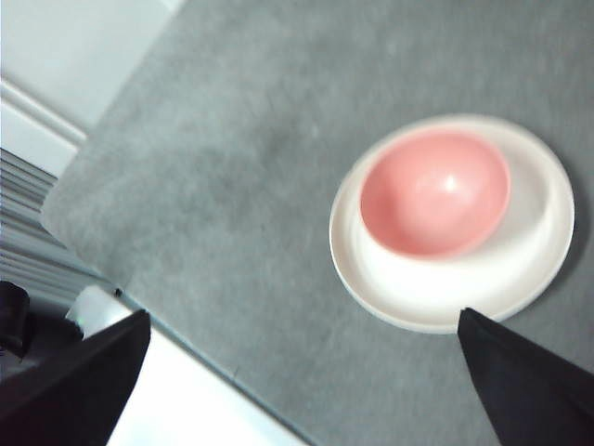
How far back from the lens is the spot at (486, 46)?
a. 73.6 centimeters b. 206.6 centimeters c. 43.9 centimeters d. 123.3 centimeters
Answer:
c. 43.9 centimeters
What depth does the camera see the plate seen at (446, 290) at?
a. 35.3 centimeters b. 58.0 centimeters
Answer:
a. 35.3 centimeters
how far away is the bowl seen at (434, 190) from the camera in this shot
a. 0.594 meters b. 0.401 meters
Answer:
b. 0.401 meters
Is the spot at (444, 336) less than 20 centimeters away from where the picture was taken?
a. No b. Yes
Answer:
a. No
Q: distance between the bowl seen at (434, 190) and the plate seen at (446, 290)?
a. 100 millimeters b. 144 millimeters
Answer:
a. 100 millimeters
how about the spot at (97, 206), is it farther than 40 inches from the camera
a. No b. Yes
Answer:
a. No
